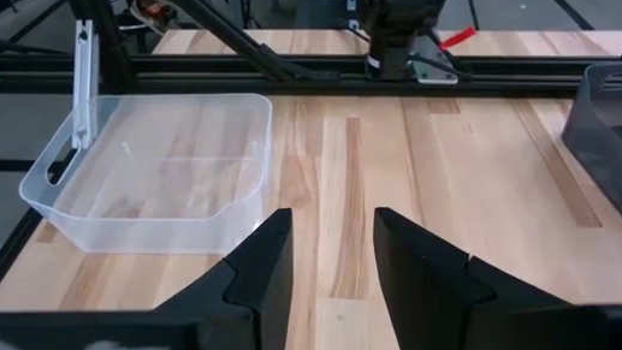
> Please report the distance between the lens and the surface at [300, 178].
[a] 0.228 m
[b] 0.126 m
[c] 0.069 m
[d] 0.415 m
d
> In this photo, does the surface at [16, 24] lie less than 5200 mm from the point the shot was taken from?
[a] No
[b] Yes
b
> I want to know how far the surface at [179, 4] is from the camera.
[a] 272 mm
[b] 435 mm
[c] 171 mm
b
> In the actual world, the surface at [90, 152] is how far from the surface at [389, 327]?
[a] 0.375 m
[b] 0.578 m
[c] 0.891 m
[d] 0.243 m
a
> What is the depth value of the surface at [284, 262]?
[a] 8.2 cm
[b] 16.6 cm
a
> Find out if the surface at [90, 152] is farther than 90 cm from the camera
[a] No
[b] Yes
a
